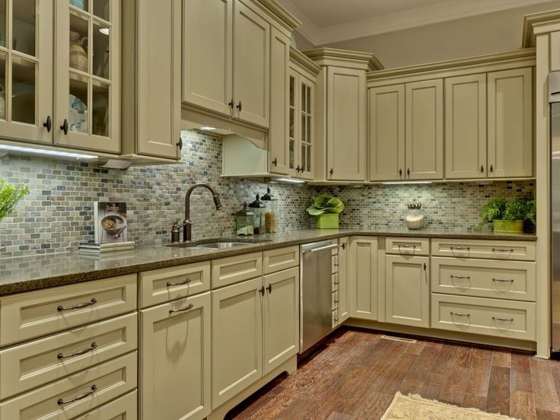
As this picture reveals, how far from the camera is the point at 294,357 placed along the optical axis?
288 centimetres

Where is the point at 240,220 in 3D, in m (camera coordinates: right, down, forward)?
(-0.31, 0.08, 3.28)

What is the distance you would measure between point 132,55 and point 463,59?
2.97 m

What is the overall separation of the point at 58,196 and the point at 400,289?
2.82 meters

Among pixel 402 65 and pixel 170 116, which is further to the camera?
pixel 402 65

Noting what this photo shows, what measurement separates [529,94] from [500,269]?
1.49 metres

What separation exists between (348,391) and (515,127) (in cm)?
259

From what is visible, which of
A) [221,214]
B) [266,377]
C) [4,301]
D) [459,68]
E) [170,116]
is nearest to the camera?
[4,301]

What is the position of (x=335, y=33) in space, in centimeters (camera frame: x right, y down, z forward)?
(62, -197, 466)

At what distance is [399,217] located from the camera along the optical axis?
4.32 meters

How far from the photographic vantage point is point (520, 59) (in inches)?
139

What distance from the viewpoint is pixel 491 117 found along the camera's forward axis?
364 cm

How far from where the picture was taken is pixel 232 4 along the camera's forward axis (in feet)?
8.57

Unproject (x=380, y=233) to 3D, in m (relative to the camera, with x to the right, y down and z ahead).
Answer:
(0.90, 0.21, 3.75)

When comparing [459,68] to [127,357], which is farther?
[459,68]

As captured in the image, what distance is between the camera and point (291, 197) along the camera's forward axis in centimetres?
420

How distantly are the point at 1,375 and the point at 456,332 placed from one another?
3.31 m

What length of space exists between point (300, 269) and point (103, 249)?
4.61 feet

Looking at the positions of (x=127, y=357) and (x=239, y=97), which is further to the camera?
(x=239, y=97)

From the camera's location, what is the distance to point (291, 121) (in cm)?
359

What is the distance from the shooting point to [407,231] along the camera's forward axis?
3.81m

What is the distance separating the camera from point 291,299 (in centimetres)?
284

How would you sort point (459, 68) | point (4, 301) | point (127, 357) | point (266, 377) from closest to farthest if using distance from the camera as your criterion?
point (4, 301)
point (127, 357)
point (266, 377)
point (459, 68)
